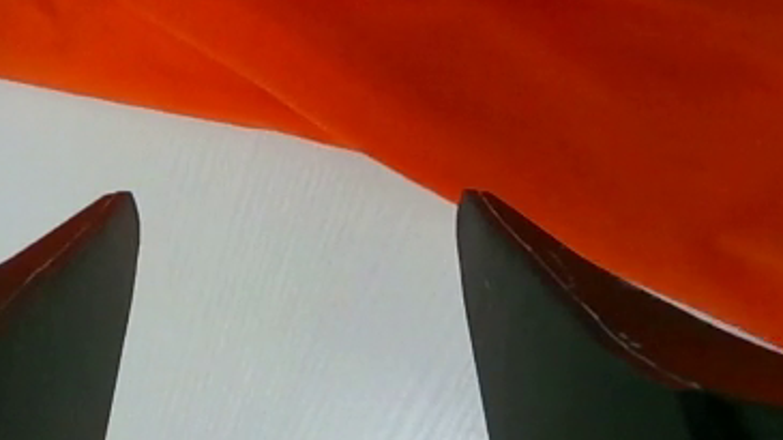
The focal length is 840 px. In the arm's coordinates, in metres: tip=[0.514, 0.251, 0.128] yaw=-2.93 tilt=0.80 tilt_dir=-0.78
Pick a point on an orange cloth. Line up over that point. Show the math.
Orange cloth: at (670, 11)
Going straight down, the gripper lands at: (458, 107)
Gap right in the image ≈ 0.049 m
Gap up in the image ≈ 0.028 m
Image right, in the arm's axes = (cos(yaw), sin(yaw)) = (cos(-2.93), sin(-2.93)) = (-0.978, -0.210)
Image up, in the arm's axes = (-sin(yaw), cos(yaw)) = (0.210, -0.978)
Move = gap right × image right + gap up × image up = 0.049 × (-0.978, -0.210) + 0.028 × (0.210, -0.978) = (-0.042, -0.038) m
Target = tip + move = (0.514, 0.251) + (-0.042, -0.038) = (0.472, 0.213) m
Length of the move = √((-0.042)² + (-0.038)²) = 0.057 m
Lined up before the move (within 0.02 m)? 0.057 ≥ 0.02, so no
